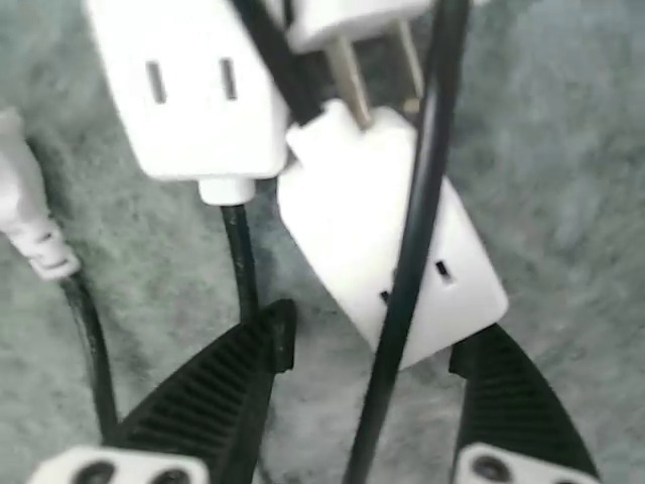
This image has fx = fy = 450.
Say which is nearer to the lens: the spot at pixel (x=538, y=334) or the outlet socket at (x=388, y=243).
outlet socket at (x=388, y=243)
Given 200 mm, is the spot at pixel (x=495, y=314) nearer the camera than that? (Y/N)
Y
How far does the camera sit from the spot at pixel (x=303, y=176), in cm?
9.0
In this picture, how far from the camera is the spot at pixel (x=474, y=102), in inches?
3.8
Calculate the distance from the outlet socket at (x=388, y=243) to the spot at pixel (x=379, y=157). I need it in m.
0.017
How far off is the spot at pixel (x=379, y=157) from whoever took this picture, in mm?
86
